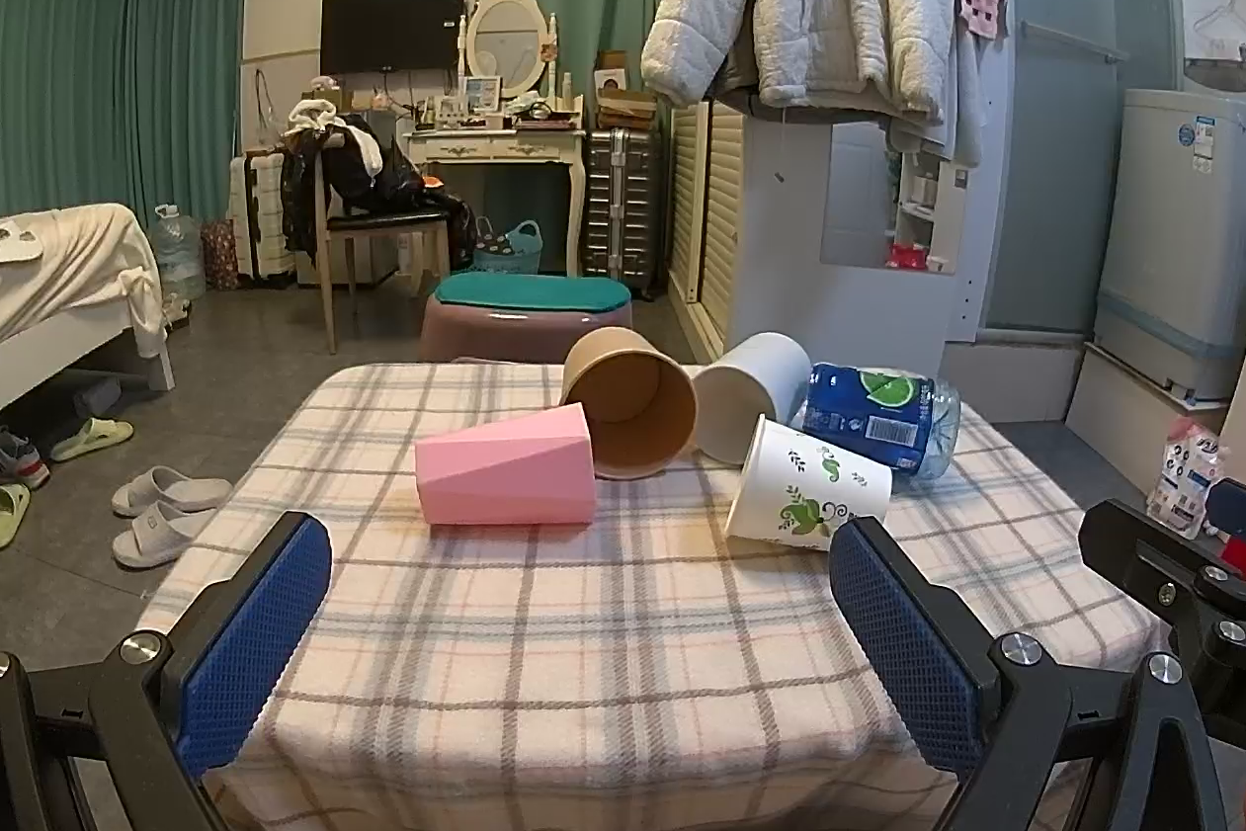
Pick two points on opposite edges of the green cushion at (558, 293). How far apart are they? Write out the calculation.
Physical size ≈ 31.0 cm
Edge pixels: (438, 287), (629, 297)
Apparent size = √((629 - 438)² + (297 - 287)²) = 191 px
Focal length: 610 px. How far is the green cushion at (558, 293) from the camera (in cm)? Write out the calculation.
Distance = focal length · physical size / apparent size = 610 · 31.0 / 191 = 99.0 cm
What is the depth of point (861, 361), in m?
1.44
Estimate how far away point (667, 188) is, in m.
2.50
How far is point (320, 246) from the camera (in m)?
1.83
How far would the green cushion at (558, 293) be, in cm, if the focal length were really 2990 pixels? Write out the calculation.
Distance = focal length · physical size / apparent size = 2990 · 31.0 / 191 = 485.3 cm
